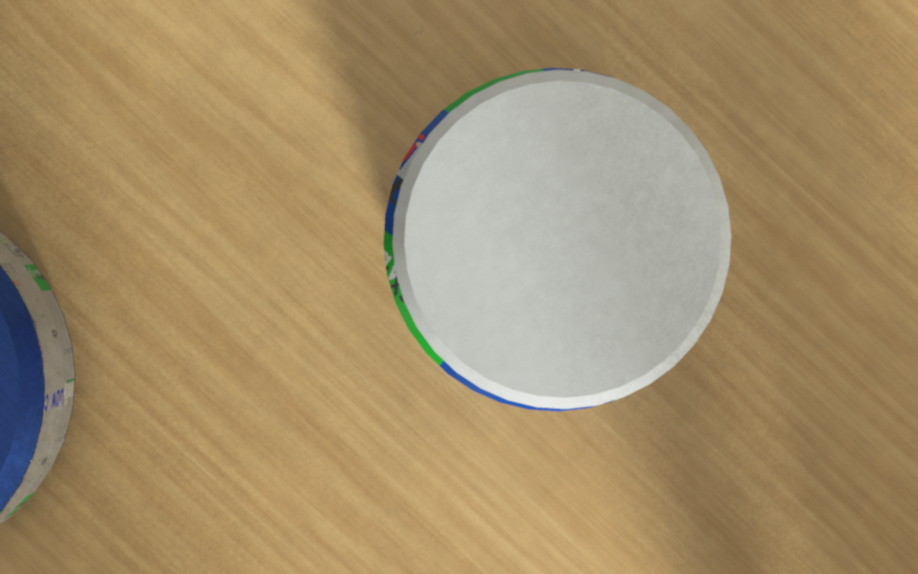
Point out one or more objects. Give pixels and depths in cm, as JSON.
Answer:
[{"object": "jar", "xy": [556, 239], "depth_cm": 24.9}]

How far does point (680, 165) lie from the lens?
0.25 meters

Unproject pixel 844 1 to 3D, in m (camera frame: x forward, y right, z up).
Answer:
(0.360, 0.091, 0.067)

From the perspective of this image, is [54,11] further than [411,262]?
Yes

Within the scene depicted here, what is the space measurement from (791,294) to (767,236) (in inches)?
0.59

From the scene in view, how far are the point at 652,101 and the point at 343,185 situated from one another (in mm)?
126

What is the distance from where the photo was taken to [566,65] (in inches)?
14.18

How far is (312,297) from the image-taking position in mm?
362

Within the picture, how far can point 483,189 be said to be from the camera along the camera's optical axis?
24.9cm

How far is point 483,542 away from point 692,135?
0.14m

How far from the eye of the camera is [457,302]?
0.25 m

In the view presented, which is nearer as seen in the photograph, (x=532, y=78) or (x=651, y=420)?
(x=532, y=78)

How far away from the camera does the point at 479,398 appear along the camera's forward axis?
0.36m

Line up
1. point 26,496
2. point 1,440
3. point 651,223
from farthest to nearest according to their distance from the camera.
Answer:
point 26,496 → point 1,440 → point 651,223

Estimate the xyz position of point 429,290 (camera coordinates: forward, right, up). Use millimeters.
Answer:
(250, -5, -1)

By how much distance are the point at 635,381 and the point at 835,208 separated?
0.13 meters

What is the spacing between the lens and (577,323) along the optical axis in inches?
9.83

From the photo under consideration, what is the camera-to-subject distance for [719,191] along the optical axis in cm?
25.0
